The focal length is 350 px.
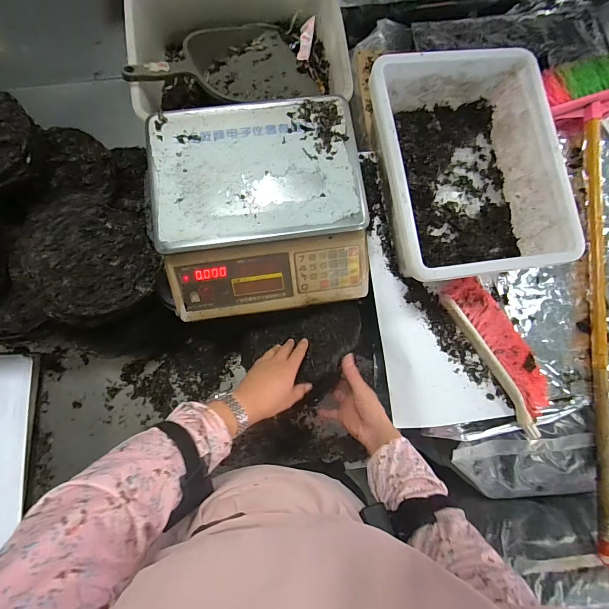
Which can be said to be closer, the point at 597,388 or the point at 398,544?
the point at 398,544

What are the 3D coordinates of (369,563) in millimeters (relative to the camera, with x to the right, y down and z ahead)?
(47, 187, 252)

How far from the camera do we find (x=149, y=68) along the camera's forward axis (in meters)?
0.612

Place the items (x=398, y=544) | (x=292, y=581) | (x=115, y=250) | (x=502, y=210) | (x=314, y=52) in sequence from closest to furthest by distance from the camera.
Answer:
(x=292, y=581) < (x=398, y=544) < (x=115, y=250) < (x=502, y=210) < (x=314, y=52)

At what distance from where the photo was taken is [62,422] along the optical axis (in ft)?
2.439

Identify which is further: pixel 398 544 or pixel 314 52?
pixel 314 52

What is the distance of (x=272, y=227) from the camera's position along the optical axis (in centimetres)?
53.2

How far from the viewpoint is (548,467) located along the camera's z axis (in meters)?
0.621

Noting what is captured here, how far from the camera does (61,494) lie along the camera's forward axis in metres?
0.283

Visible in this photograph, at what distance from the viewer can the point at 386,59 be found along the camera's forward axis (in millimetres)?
549

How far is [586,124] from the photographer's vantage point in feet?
2.267

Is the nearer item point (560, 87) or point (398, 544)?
point (398, 544)

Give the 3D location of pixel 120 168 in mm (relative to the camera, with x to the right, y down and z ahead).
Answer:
(-399, -294, 758)

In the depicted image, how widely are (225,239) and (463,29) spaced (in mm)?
703

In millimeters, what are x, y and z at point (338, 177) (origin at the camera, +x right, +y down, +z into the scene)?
(53, -200, 547)

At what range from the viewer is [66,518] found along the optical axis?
0.834 feet

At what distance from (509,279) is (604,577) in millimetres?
525

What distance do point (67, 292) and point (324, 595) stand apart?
0.537 m

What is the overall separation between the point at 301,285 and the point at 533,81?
1.671 ft

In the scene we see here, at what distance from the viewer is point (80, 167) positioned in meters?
0.712

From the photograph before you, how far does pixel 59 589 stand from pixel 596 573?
793 mm

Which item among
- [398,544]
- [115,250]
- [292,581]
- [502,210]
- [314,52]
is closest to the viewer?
[292,581]

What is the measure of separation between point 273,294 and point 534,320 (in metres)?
0.478
